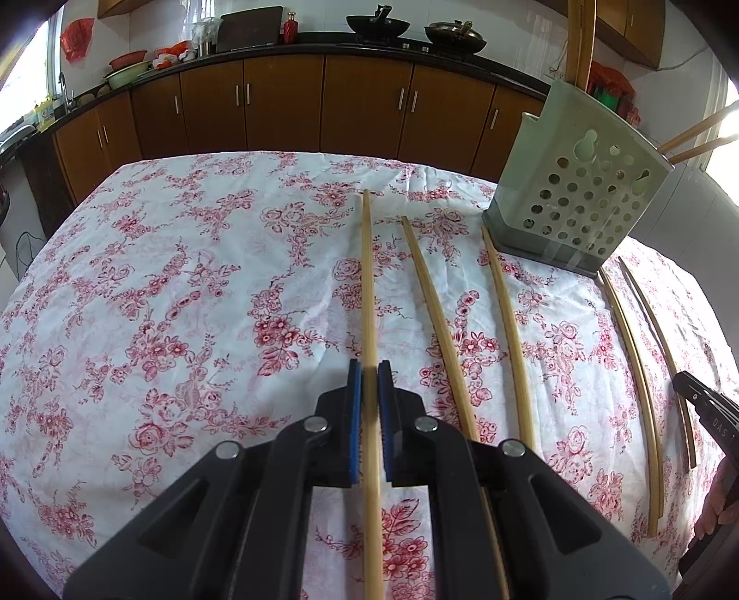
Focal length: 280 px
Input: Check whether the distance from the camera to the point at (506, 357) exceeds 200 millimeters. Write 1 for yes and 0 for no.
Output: 0
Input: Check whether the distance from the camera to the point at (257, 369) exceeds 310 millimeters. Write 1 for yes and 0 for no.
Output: 0
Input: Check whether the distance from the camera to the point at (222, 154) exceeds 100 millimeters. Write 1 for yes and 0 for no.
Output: 1
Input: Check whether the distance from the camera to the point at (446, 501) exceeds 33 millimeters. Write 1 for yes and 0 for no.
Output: 1
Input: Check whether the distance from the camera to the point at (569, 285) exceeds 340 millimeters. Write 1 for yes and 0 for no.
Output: 0
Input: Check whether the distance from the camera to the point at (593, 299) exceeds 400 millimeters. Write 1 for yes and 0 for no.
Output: 0
